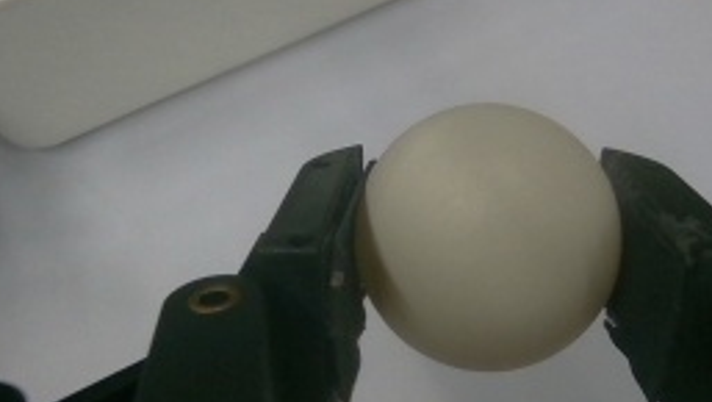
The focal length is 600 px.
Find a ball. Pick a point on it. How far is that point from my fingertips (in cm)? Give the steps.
Where the fingertips would meet: pixel (467, 200), depth ≈ 11.2 cm
Ball: pixel (486, 237), depth ≈ 8.1 cm
Ahead = object depth - fingertip depth = 8.1 - 11.2 = -3.1 cm
Right of the fingertips ≈ 0.0 cm
Down from the fingertips ≈ 0.3 cm
Total distance = √(ahead² + right² + down²) = √((-3.1)² + 0.0² + 0.3²) = 3.1 cm
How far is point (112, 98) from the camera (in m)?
0.27
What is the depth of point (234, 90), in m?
0.30
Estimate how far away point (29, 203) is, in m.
0.27
